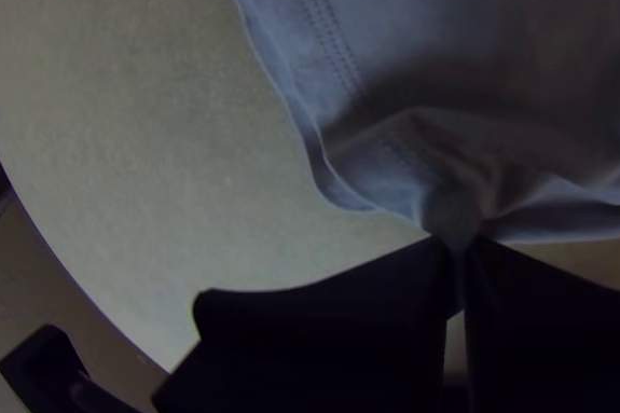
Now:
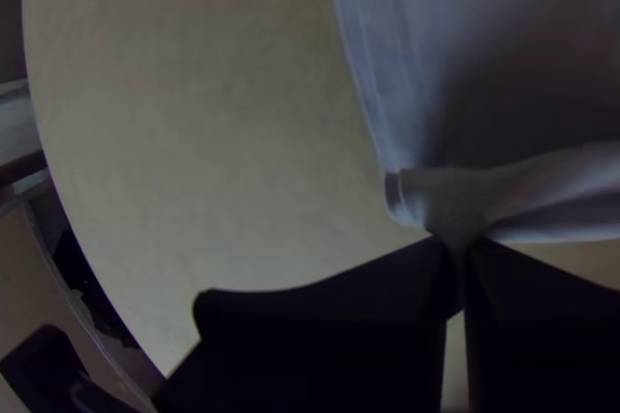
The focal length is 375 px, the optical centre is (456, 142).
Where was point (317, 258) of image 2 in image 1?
[199, 174]
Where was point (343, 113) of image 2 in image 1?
out of view
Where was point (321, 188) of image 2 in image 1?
[180, 68]
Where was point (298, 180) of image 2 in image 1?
[155, 66]
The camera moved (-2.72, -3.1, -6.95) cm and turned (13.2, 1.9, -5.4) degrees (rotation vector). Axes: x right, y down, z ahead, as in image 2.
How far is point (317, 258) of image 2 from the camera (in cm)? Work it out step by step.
Same point in image 1: (199, 174)
Lens distortion: too large to triangulate
Depth by eye ≈ 17.2 cm
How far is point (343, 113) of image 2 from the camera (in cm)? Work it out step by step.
Same point in image 1: out of view, so can't triangulate
Depth by eye ≈ 15.6 cm
